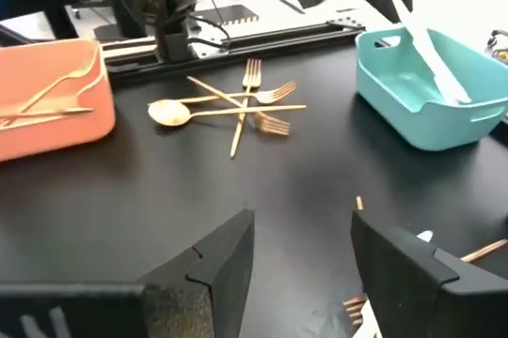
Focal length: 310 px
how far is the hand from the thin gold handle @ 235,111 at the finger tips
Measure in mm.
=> 343 millimetres
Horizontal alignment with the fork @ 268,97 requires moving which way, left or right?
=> Left
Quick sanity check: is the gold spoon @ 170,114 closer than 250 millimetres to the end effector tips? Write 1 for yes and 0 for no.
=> 0
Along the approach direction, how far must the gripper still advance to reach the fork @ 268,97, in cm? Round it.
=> 38 centimetres
